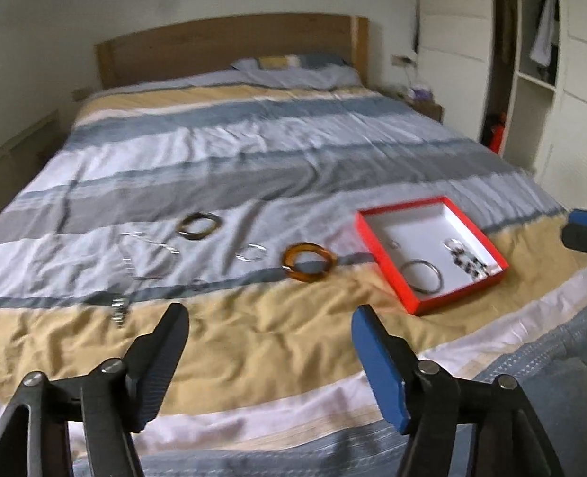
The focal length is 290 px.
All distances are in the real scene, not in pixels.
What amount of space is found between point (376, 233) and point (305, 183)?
209mm

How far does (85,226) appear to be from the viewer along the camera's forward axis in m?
0.50

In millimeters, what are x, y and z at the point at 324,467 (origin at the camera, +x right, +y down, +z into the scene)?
(34, 209, 206)

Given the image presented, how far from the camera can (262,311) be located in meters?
0.37

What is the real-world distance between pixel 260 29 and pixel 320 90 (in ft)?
2.03

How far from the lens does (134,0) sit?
118.5 centimetres

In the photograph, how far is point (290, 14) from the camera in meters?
1.50

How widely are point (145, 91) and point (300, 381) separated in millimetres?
1606

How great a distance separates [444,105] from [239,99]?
4.824ft

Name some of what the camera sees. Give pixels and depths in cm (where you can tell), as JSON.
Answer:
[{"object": "red box", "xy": [387, 258], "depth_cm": 40.7}, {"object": "silver bangle", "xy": [422, 275]}]

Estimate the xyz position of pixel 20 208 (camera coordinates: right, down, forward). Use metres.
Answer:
(-0.776, -0.082, 0.555)

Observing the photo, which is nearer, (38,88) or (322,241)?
(322,241)

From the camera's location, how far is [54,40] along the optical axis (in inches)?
44.21

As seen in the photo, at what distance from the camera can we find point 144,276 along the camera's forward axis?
0.41 m

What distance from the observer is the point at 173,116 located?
3.702 feet

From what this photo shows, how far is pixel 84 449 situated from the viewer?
19.4cm

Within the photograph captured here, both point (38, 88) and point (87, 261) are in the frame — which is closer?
point (87, 261)

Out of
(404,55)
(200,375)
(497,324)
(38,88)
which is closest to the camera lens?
(200,375)
